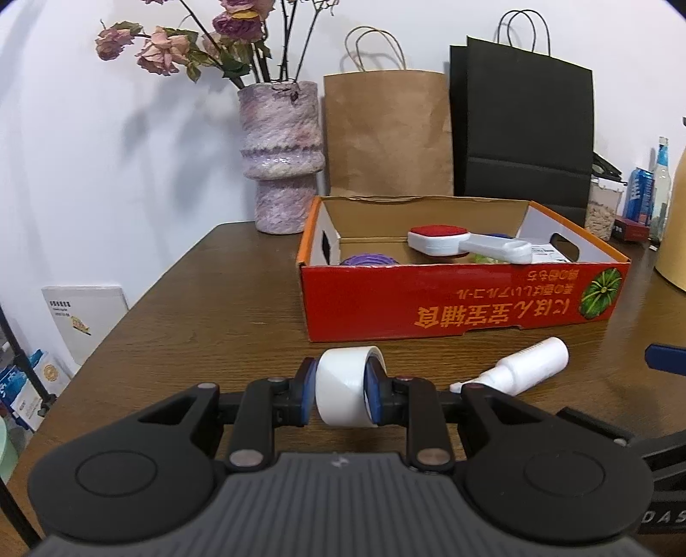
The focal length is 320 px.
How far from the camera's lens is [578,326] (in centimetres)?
25.9

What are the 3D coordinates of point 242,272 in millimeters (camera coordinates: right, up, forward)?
(-126, 17, 390)

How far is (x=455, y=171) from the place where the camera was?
49.7 centimetres

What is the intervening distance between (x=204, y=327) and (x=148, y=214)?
483 mm

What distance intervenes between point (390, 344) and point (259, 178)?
0.326m

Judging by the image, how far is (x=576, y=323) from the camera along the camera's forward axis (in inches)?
10.33

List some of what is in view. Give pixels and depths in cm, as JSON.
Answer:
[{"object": "white booklet", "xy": [86, 321], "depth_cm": 75.7}, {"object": "tape roll", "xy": [347, 388], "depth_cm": 12.0}, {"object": "red cardboard box", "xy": [463, 300], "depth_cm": 24.2}]

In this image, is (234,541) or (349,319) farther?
(349,319)

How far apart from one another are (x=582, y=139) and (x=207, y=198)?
0.717 m

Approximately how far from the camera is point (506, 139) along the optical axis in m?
0.414

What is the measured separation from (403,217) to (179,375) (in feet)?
1.148

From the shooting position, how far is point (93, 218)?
2.010ft

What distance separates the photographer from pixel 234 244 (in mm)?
477

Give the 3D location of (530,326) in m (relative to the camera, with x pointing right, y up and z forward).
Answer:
(0.175, -0.038, 0.260)

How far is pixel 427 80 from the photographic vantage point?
425 millimetres

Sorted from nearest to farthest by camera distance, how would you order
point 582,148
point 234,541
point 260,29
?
1. point 234,541
2. point 260,29
3. point 582,148

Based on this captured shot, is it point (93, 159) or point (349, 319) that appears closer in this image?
point (349, 319)

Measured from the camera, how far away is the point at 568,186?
0.432 meters
